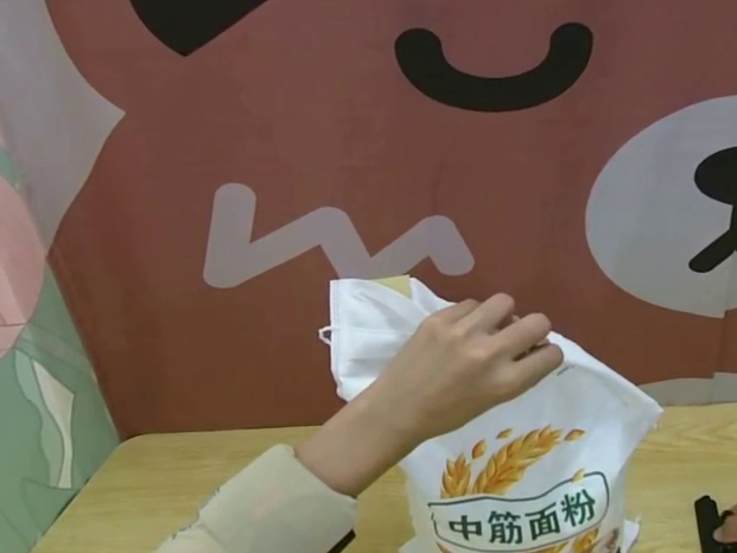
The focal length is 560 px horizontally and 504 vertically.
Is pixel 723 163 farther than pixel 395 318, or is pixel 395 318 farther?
pixel 723 163

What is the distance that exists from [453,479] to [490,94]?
1.235ft

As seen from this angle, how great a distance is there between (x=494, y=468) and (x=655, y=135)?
0.383m

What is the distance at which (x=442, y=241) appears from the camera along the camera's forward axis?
603 mm

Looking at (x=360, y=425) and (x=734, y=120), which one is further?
(x=734, y=120)

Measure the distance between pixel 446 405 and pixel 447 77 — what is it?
1.148 feet

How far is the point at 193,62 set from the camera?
0.552 metres

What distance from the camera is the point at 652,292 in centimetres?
59.0

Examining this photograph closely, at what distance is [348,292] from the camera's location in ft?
1.520

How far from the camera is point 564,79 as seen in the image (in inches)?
19.66

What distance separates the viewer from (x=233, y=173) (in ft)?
1.982

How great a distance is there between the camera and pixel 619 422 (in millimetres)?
414

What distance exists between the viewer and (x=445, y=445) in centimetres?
42.5

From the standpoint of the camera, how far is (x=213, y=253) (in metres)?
0.653

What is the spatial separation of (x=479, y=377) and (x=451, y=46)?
1.150 feet

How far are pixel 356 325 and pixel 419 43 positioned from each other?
28.8 centimetres

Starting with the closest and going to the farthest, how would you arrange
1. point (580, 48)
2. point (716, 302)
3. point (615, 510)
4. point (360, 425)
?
point (360, 425) < point (615, 510) < point (580, 48) < point (716, 302)

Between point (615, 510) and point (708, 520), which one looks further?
point (708, 520)

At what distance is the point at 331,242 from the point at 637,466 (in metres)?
0.433

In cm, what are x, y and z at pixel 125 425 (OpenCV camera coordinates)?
(-28.3, 19.7, 77.6)

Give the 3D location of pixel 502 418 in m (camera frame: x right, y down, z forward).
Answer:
(0.097, 0.115, 0.405)

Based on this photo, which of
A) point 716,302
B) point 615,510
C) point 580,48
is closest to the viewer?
point 615,510

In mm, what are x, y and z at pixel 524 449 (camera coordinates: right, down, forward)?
(112, 138, 399)
